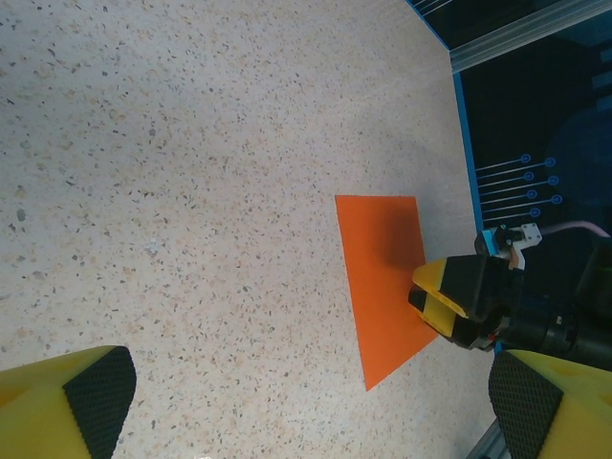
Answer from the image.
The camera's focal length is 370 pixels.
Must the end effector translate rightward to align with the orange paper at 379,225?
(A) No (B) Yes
(B)
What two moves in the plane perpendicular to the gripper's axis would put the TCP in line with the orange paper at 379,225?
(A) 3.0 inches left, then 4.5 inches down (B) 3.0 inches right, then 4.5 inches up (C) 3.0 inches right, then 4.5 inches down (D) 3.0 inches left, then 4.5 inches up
(C)
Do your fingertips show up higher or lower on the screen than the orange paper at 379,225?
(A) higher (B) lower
(B)
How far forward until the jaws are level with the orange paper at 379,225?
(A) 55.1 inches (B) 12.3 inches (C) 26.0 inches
(B)
